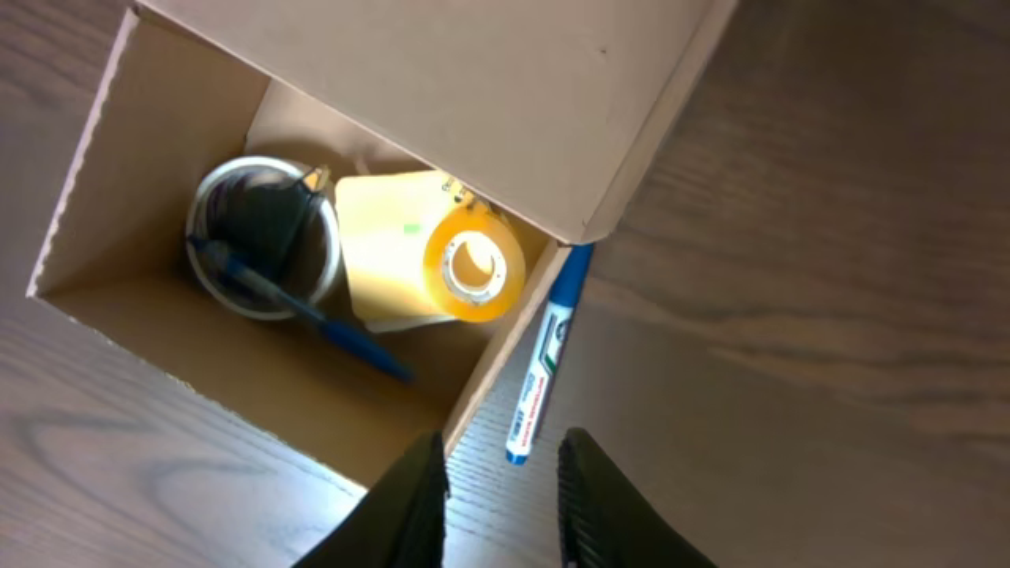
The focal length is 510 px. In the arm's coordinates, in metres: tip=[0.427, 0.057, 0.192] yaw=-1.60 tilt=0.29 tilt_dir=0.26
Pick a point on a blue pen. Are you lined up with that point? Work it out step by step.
Blue pen: at (565, 291)
Where the gripper would land: (526, 323)
Error right in the image ≈ 0.018 m
Error up in the image ≈ 0.002 m
Image right, in the arm's axes = (cos(yaw), sin(yaw)) = (cos(-1.60), sin(-1.60)) = (-0.029, -1.000)
Image up, in the arm's axes = (-sin(yaw), cos(yaw)) = (1.000, -0.029)
Move = error right · image right + error up · image up = 0.018 · (-0.029, -1.000) + 0.002 · (1.000, -0.029) = (0.001, -0.018) m
New position = tip + move = (0.427, 0.057) + (0.001, -0.018) = (0.428, 0.039) m
Distance to move = √(0.001² + (-0.018)²) = 0.018 m
Lined up (within 0.02 m)? 0.018 < 0.02, so yes
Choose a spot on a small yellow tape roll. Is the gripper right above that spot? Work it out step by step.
Small yellow tape roll: at (475, 294)
Where the gripper would land: (526, 323)
Error right in the image ≈ -0.028 m
Error up in the image ≈ 0.002 m
Image right, in the arm's axes = (cos(yaw), sin(yaw)) = (cos(-1.60), sin(-1.60)) = (-0.029, -1.000)
Image up, in the arm's axes = (-sin(yaw), cos(yaw)) = (1.000, -0.029)
Move = error right · image right + error up · image up = -0.028 · (-0.029, -1.000) + 0.002 · (1.000, -0.029) = (0.003, 0.028) m
New position = tip + move = (0.427, 0.057) + (0.003, 0.028) = (0.430, 0.085) m
Distance to move = √(0.003² + 0.028²) = 0.028 m
Lined up (within 0.02 m)? 0.028 ≥ 0.02, so no
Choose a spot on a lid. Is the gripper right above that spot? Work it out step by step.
Lid: at (527, 92)
Where the gripper would land: (526, 323)
Error right in the image ≈ -0.001 m
Error up in the image ≈ 0.090 m
Image right, in the arm's axes = (cos(yaw), sin(yaw)) = (cos(-1.60), sin(-1.60)) = (-0.029, -1.000)
Image up, in the arm's axes = (-sin(yaw), cos(yaw)) = (1.000, -0.029)
Move = error right · image right + error up · image up = -0.001 · (-0.029, -1.000) + 0.090 · (1.000, -0.029) = (0.090, -0.002) m
New position = tip + move = (0.427, 0.057) + (0.090, -0.002) = (0.517, 0.055) m
Distance to move = √(0.090² + (-0.002)²) = 0.090 m
Lined up (within 0.02 m)? 0.090 ≥ 0.02, so no
